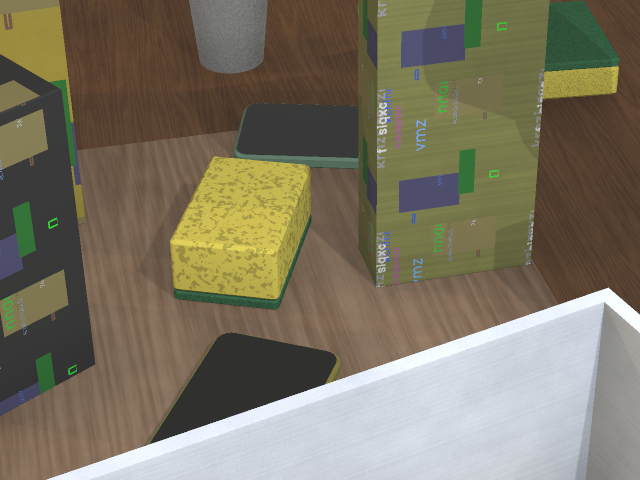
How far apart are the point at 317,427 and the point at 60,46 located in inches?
13.54

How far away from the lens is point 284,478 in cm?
63.3

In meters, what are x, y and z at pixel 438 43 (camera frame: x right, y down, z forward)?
(0.061, -0.102, 0.808)

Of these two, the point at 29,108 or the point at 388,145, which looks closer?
the point at 29,108

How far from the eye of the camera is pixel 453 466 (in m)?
0.679

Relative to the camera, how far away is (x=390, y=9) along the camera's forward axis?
2.595ft

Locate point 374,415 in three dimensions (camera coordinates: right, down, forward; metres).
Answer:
(0.022, 0.072, 0.639)

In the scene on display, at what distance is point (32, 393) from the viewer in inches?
31.81

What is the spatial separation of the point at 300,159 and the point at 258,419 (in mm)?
401

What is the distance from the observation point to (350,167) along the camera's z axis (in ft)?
3.256

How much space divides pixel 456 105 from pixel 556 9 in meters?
0.320

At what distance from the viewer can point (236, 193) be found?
0.897 m

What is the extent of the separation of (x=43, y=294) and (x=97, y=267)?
124 millimetres

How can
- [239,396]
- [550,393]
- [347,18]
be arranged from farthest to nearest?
[347,18]
[239,396]
[550,393]

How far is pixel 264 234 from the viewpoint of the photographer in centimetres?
86.2

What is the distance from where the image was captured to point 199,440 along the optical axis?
1.972 ft

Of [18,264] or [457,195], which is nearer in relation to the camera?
[18,264]

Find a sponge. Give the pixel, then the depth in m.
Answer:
[242, 233], 0.863 m
